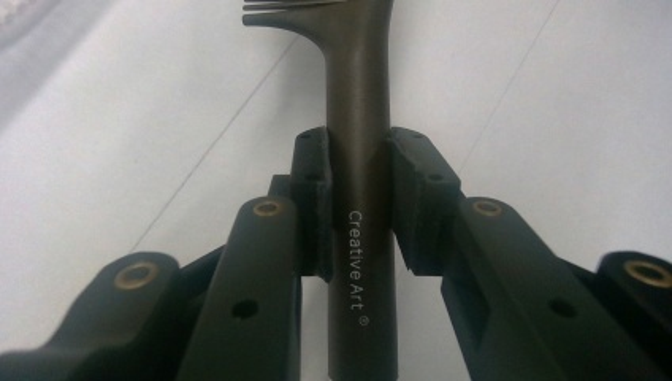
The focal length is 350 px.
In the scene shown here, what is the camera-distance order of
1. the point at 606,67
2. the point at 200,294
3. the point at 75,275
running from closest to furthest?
the point at 200,294, the point at 75,275, the point at 606,67

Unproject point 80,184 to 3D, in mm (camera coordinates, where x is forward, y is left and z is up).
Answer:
(137, 103, 2)

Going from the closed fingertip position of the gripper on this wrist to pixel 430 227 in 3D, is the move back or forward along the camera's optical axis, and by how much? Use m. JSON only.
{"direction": "back", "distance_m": 0.026}

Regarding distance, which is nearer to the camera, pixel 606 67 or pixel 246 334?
pixel 246 334

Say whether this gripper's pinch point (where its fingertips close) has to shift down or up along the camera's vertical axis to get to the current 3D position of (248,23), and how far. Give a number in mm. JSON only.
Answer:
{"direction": "up", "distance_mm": 48}

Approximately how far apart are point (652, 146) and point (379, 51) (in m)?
0.144

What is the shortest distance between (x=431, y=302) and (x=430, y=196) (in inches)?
2.89

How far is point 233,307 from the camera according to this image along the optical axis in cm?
5.4

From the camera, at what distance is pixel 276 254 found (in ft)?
0.212

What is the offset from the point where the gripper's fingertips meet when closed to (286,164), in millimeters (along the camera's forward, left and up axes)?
(36, 26, 6)

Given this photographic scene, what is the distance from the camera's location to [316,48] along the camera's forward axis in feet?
0.508

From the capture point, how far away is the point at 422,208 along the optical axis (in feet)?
0.260

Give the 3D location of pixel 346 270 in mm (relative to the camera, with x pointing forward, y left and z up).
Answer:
(89, -3, -21)

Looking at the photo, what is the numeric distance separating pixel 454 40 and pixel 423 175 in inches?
4.31

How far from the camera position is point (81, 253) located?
0.132m

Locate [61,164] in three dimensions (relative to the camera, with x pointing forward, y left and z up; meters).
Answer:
(0.138, 0.112, 0.011)

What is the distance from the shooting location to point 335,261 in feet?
0.300

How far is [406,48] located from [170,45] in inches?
4.16

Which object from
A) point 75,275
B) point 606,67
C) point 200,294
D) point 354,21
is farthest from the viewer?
point 606,67

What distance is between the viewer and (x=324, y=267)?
0.277ft

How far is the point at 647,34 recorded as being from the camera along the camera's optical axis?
16.6 cm

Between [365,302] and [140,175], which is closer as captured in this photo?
[365,302]

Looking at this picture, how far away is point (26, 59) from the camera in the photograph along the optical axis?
0.146m

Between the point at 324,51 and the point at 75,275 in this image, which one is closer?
the point at 324,51

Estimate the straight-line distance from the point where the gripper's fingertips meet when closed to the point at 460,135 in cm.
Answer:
6.8

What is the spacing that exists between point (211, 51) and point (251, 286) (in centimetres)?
12.8

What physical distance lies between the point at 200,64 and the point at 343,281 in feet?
0.384
